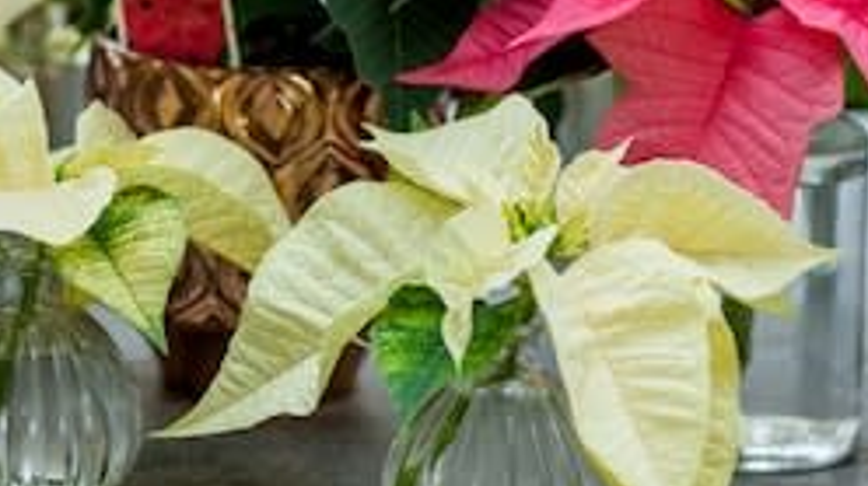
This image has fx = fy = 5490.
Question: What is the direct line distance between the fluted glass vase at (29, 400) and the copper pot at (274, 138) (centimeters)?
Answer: Approx. 14cm.

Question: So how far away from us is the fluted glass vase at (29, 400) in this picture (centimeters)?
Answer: Approx. 178cm.

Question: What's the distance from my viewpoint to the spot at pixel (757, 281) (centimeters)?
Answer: Approx. 170cm.

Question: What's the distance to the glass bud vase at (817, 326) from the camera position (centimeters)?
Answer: Approx. 188cm.

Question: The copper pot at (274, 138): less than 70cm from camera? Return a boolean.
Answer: False

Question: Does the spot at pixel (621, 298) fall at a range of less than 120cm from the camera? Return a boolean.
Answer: False

